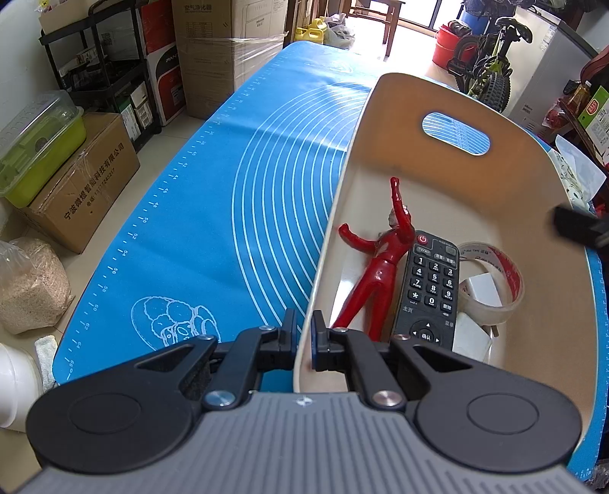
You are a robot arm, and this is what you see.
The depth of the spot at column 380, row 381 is 63 millimetres.
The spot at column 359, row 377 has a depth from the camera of 66 millimetres.
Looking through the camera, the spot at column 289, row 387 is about 195 millimetres away.
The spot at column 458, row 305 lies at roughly 212 millimetres from the camera.
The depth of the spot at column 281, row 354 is 97 millimetres.
